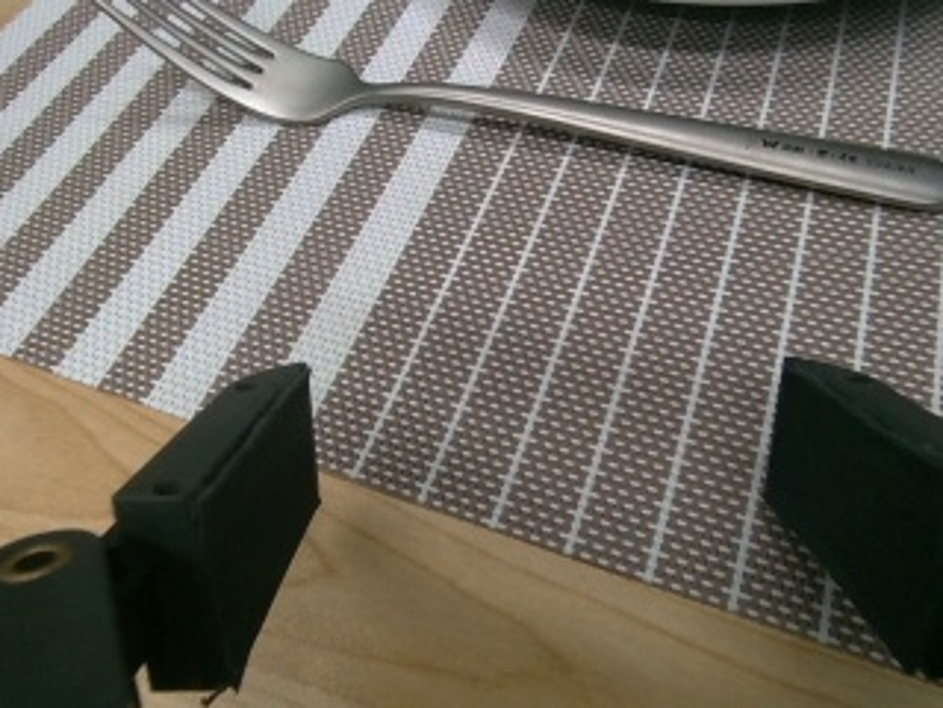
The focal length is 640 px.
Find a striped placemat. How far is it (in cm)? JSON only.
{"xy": [540, 293], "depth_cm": 12.6}
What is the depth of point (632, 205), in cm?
13.4
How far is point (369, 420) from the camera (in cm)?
11.7
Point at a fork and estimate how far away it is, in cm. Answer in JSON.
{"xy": [296, 87], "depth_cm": 15.9}
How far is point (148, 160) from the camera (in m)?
0.156
